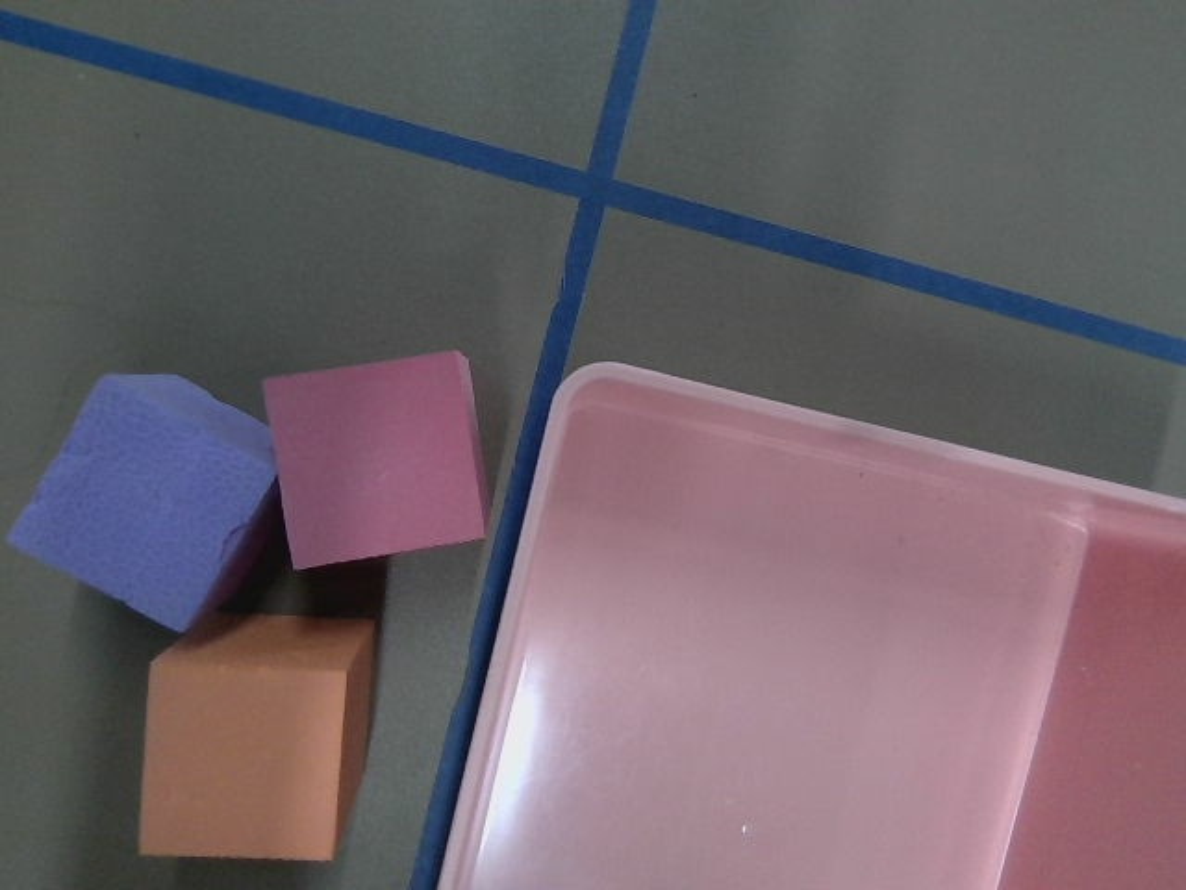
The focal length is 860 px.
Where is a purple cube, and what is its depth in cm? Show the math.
Position in the image: (151, 505)
Opposite edges: (104, 593), (214, 399)
Size in pixels = sqrt((214 - 104)^2 + (593 - 399)^2) = 223 px
Actual size ≈ 6.9 cm
Distance from the camera = focal length * actual size / size in pixels = 860 * 6.9 / 223 = 26.6 cm
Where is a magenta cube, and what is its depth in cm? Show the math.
Position in the image: (377, 440)
Opposite edges: (279, 474), (478, 442)
Size in pixels = sqrt((478 - 279)^2 + (474 - 442)^2) = 202 px
Actual size ≈ 5.9 cm
Distance from the camera = focal length * actual size / size in pixels = 860 * 5.9 / 202 = 25.1 cm
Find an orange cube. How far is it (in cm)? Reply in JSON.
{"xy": [262, 696], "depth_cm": 26.0}
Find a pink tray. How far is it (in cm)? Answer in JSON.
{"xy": [812, 649], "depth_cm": 33.7}
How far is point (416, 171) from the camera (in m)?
0.311
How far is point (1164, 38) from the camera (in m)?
0.336
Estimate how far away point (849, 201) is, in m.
0.328
